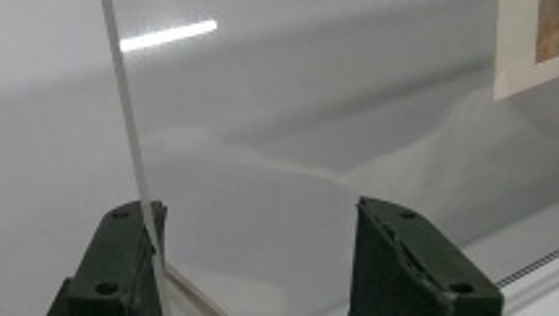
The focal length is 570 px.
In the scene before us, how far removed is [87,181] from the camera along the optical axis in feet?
0.517

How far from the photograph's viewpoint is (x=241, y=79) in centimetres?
19.6

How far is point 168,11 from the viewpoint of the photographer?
20.8 centimetres

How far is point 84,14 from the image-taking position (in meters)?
0.198

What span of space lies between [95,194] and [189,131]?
0.037 meters

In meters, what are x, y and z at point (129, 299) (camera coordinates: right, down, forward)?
(-0.020, 0.018, 0.071)

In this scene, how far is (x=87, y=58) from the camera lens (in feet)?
0.610

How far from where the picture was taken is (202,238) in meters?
0.165

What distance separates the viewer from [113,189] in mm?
159

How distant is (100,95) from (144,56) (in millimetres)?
24

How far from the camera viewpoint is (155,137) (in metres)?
0.174

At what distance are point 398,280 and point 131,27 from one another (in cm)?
14.9

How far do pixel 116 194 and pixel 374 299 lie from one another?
0.298 feet

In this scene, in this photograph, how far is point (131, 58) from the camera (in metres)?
0.192

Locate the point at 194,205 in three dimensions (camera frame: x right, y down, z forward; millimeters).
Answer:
(-25, 14, 165)

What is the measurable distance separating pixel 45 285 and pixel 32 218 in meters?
0.021

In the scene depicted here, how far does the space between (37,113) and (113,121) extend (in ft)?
0.075

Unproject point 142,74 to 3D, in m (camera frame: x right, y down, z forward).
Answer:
(-0.046, -0.028, 0.189)
